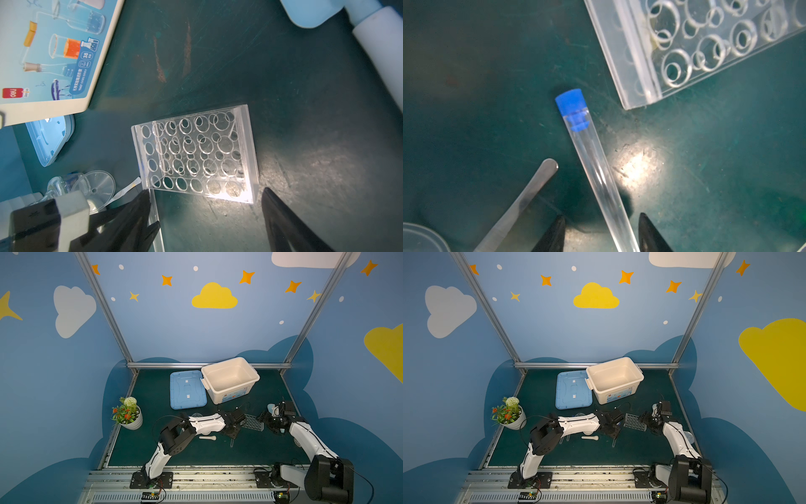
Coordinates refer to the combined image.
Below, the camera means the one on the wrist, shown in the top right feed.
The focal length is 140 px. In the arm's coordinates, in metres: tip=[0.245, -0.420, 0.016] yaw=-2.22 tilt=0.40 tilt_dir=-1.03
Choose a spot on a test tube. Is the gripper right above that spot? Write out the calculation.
Test tube: pixel (595, 163)
Going straight down, the gripper lands at: (599, 211)
Error right in the image: about -0.003 m
Error up in the image: about 0.033 m
Image right, in the arm's axes = (cos(yaw), sin(yaw)) = (cos(-2.22), sin(-2.22)) = (-0.605, -0.797)
Image up, in the arm's axes = (-sin(yaw), cos(yaw)) = (0.797, -0.605)
Move = error right * image right + error up * image up = -0.003 * (-0.605, -0.797) + 0.033 * (0.797, -0.605) = (0.028, -0.018) m
Goal = tip + move = (0.245, -0.420) + (0.028, -0.018) = (0.273, -0.438) m
Distance to move = sqrt(0.028^2 + (-0.018)^2) = 0.033 m
Lined up (within 0.02 m)? 0.033 >= 0.02, so no
